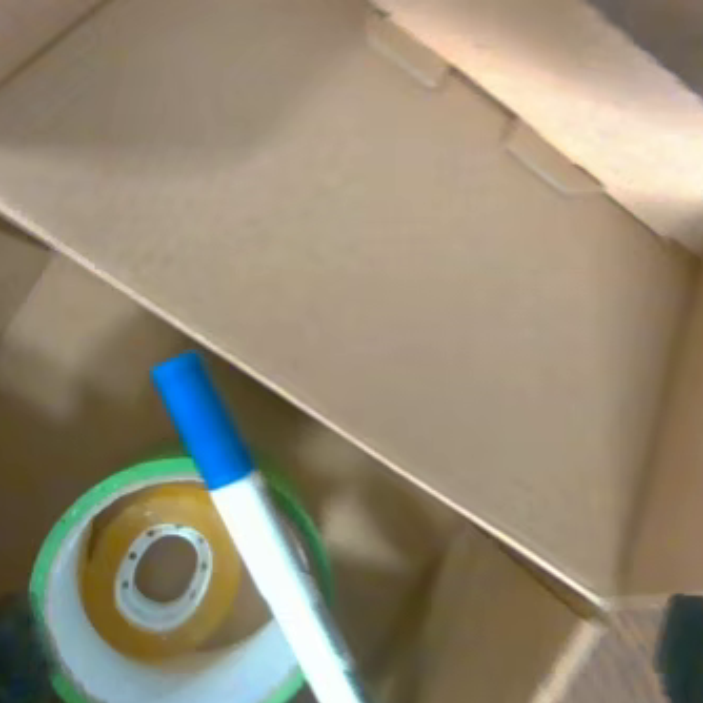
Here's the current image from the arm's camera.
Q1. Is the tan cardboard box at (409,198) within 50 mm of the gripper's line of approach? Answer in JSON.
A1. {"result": true}

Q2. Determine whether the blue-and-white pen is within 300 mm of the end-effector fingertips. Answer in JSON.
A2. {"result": true}

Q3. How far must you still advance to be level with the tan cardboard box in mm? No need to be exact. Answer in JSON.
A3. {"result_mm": 121}

